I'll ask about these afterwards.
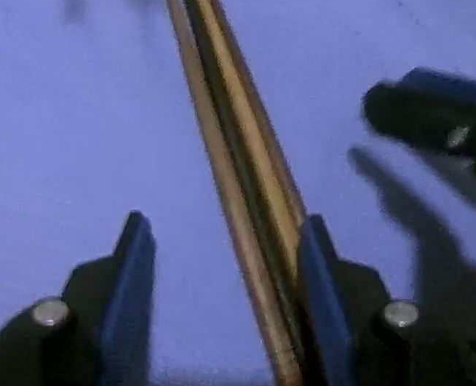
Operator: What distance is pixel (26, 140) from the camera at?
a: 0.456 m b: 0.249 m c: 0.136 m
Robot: c: 0.136 m
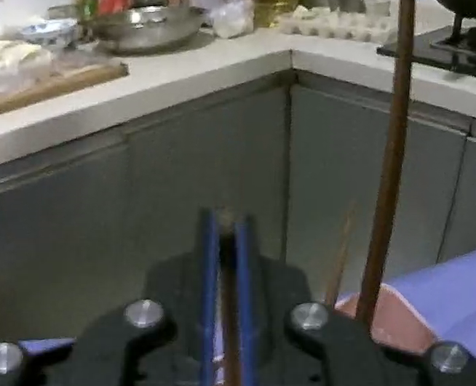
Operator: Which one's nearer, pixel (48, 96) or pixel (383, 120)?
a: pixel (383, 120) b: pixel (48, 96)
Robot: b: pixel (48, 96)
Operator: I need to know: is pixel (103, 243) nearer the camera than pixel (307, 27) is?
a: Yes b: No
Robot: a: Yes
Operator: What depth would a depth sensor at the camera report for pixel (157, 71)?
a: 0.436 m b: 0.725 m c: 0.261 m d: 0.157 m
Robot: b: 0.725 m
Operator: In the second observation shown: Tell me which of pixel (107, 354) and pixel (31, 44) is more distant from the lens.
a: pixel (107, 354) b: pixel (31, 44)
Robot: b: pixel (31, 44)
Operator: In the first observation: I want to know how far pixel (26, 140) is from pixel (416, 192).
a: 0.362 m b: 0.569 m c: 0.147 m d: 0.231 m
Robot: c: 0.147 m
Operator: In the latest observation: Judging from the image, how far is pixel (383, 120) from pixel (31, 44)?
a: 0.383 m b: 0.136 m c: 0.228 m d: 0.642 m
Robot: d: 0.642 m
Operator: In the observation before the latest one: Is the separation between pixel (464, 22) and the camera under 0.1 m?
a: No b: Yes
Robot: a: No
